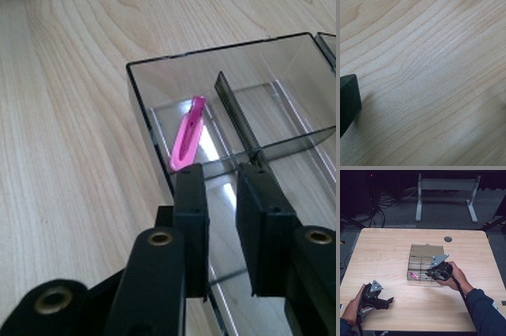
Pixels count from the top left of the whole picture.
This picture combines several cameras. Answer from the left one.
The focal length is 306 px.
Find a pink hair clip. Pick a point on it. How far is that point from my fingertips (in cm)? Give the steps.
Where the fingertips would meet: pixel (218, 185), depth ≈ 11.2 cm
Pink hair clip: pixel (189, 132), depth ≈ 19.7 cm
Forward = object depth - fingertip depth = 19.7 - 11.2 = 8.5 cm
Right of the fingertips ≈ -1.2 cm
Down from the fingertips ≈ -2.9 cm
Distance = √(forward² + right² + down²) = √(8.5² + (-1.2)² + (-2.9)²) = 9.1 cm
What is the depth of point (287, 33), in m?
0.263
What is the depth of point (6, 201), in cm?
17.1
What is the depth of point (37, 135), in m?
0.190
